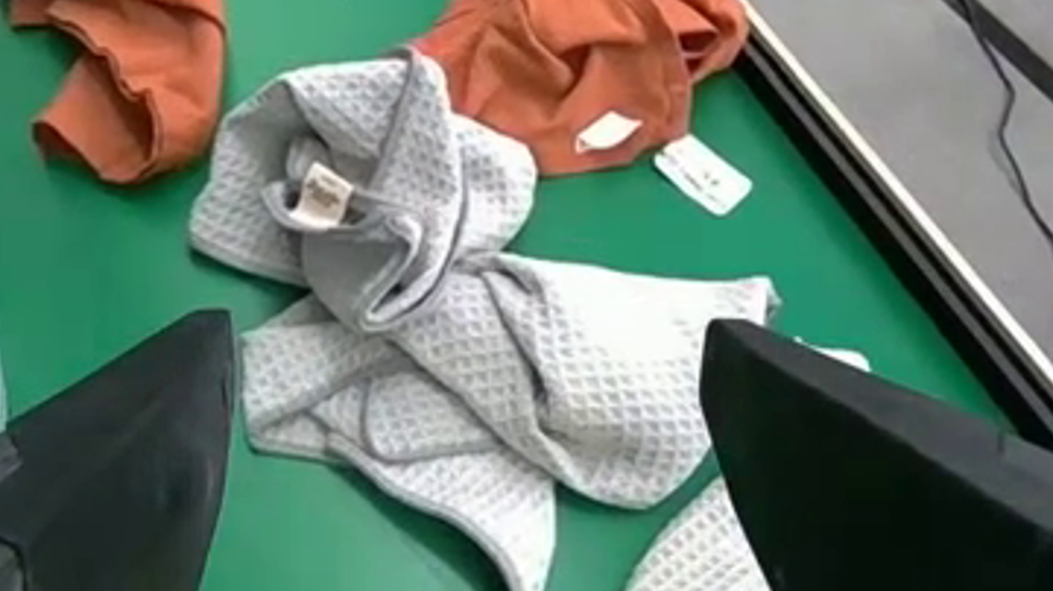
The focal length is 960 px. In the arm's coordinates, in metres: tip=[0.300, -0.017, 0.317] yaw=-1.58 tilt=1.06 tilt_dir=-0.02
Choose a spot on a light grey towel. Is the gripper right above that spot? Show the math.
Light grey towel: at (419, 291)
Where the gripper would land: below the picture
Error right in the picture: about 0.009 m
Error up in the picture: about 0.182 m
Picture right, in the arm's axes = (cos(yaw), sin(yaw)) = (cos(-1.58), sin(-1.58)) = (-0.009, -1.000)
Picture up, in the arm's axes = (-sin(yaw), cos(yaw)) = (1.000, -0.009)
Move = error right * picture right + error up * picture up = 0.009 * (-0.009, -1.000) + 0.182 * (1.000, -0.009) = (0.182, -0.011) m
Target = tip + move = (0.300, -0.017) + (0.182, -0.011) = (0.482, -0.028) m
Distance to move = sqrt(0.182^2 + (-0.011)^2) = 0.182 m
Lined up (within 0.02 m)? 0.182 >= 0.02, so no
